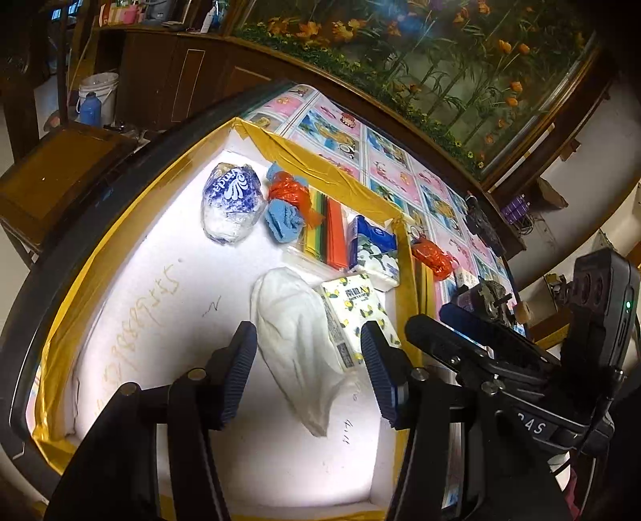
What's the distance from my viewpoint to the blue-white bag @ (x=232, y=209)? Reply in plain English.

7.1 inches.

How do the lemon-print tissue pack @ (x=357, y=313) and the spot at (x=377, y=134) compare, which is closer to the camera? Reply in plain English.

The nearer one is the lemon-print tissue pack @ (x=357, y=313).

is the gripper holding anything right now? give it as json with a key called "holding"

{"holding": null}

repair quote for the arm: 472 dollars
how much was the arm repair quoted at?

472 dollars

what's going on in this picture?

black robot grippers are reaching over a white box with yellow tape around its rim, which holds a few small items and sits on a table.

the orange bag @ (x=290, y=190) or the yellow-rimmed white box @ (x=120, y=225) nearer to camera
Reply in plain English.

The yellow-rimmed white box is closest.

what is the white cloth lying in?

the yellow-edged white box

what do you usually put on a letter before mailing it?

a postage stamp

